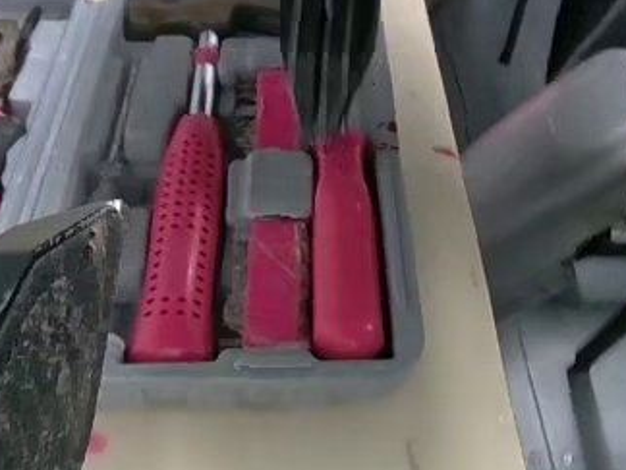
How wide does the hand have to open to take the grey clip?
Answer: 0.027 meters
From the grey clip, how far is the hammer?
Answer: 0.028 meters
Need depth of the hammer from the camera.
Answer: 0.242 meters
